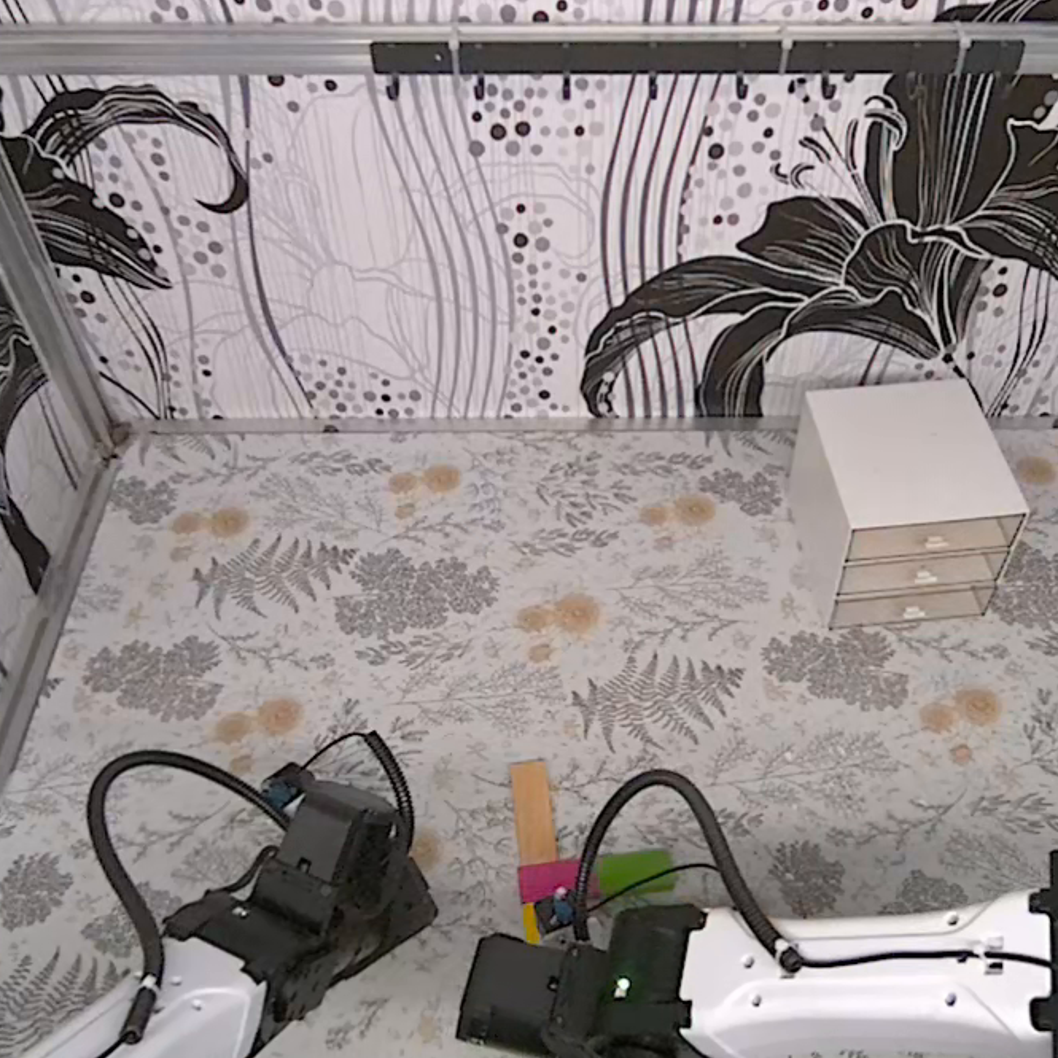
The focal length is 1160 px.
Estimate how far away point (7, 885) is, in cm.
92.5
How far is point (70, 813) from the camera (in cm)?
96.2
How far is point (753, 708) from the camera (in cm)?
101.8
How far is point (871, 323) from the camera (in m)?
1.18
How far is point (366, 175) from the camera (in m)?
1.05
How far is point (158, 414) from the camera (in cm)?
126.7
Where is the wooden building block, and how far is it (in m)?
(533, 793), 0.956 m
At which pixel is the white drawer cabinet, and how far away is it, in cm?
(909, 501), 98.1 cm
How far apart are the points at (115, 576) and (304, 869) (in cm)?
54.3
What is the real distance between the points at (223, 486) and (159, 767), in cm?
47.6
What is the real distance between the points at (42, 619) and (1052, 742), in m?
0.95
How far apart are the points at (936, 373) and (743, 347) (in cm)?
20.8
